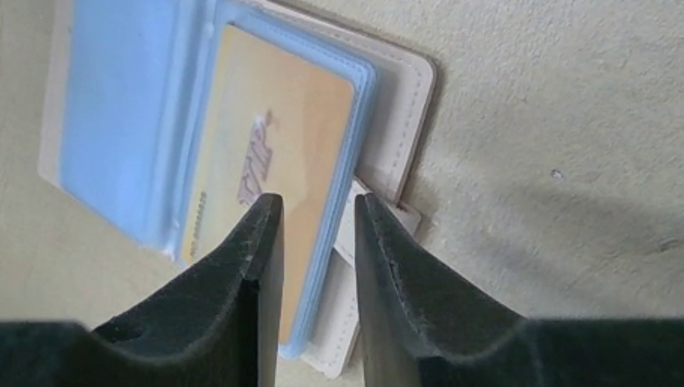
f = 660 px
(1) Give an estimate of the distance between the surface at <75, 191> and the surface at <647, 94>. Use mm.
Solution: My estimate is 205 mm.
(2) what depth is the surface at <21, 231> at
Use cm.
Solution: Roughly 30.5 cm from the viewpoint.
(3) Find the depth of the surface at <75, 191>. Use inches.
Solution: The surface at <75, 191> sits about 10.0 in away.
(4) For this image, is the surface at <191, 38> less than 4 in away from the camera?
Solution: no
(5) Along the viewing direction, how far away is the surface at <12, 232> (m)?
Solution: The surface at <12, 232> sits about 0.309 m away.
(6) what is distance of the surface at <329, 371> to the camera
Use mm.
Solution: About 211 mm from the camera.
